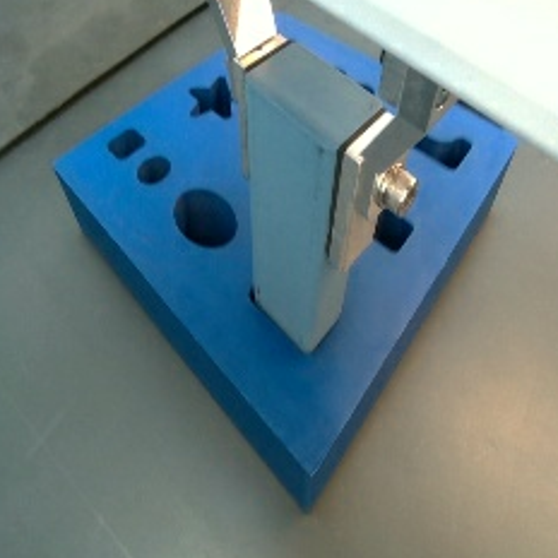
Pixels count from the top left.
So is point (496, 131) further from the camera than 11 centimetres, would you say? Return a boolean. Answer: true
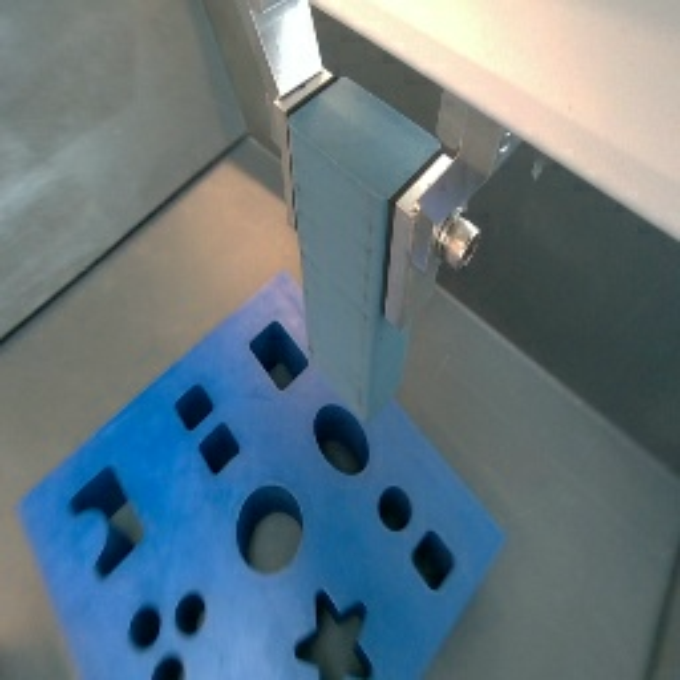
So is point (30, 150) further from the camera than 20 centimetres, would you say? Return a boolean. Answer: true
